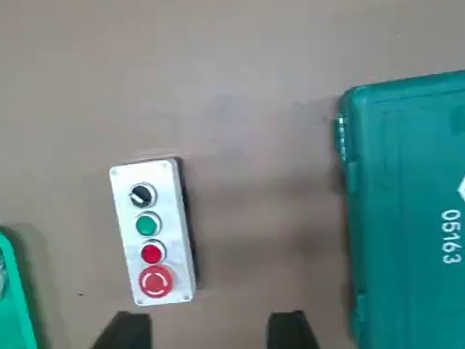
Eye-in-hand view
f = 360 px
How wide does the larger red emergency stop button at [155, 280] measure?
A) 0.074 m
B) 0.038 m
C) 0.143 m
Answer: B
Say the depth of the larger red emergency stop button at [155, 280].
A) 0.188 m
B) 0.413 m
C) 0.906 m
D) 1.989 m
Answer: B
